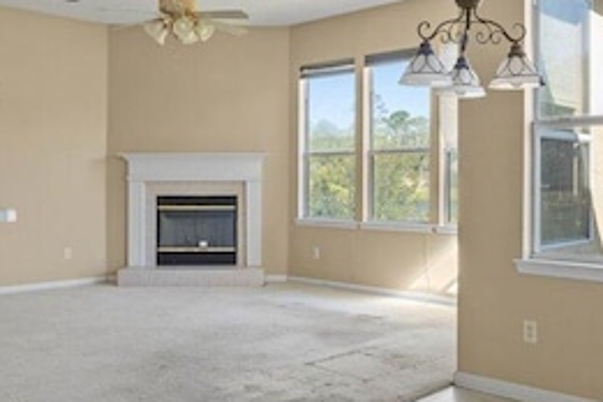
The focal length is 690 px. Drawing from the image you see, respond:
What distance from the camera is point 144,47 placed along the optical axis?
26.8ft

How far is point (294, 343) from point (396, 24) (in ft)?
11.8

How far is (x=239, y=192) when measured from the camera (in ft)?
26.9

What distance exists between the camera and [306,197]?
8240mm

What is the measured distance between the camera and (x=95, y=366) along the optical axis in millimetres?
4597

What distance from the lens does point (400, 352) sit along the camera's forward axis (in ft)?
15.9

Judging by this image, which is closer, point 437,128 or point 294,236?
point 437,128

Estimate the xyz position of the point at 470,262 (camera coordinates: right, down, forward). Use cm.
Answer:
(99, 35, 400)

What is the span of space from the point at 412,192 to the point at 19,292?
13.9 ft

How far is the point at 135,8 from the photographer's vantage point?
738cm

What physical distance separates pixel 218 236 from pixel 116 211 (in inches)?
47.8

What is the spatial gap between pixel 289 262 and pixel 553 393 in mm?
4912

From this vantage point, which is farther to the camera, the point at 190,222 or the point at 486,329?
the point at 190,222

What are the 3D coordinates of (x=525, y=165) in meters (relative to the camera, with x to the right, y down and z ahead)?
(1.24, -0.20, 3.75)

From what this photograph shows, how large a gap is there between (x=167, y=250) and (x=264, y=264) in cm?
114

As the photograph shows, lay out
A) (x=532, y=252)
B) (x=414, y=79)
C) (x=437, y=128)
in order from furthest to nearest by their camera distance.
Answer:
1. (x=437, y=128)
2. (x=532, y=252)
3. (x=414, y=79)

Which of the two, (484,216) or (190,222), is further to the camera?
(190,222)

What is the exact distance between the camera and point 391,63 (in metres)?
7.23

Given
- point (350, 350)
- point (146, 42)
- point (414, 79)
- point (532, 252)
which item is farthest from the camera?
point (146, 42)

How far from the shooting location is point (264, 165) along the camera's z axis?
8195 millimetres

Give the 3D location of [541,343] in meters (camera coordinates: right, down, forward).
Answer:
(1.30, 0.77, 3.70)

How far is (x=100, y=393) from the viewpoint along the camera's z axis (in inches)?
158

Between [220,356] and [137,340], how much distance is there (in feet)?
2.74
